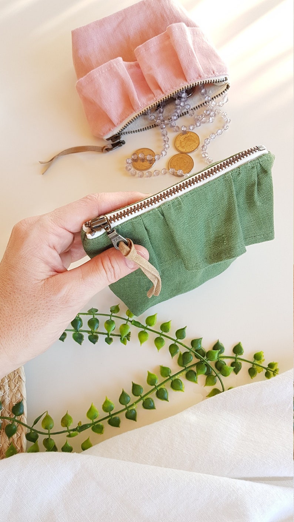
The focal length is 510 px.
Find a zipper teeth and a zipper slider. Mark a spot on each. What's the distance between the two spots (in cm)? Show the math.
Zipper teeth: pixel (180, 186), depth ≈ 34.1 cm
Zipper slider: pixel (107, 228), depth ≈ 32.6 cm
Offset across the image ≈ 5.5 cm
Depth offset = 34.1 - 32.6 = 1.5 cm
Straight-line distance = √(offset across the image² + depth offset²) = √(5.5² + 1.5²) = 5.7 cm
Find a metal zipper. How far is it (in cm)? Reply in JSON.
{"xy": [164, 196], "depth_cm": 33.8}
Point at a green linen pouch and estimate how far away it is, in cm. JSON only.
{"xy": [193, 227], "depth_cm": 34.9}
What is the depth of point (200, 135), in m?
0.469
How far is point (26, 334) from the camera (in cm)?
36.0
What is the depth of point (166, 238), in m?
0.352
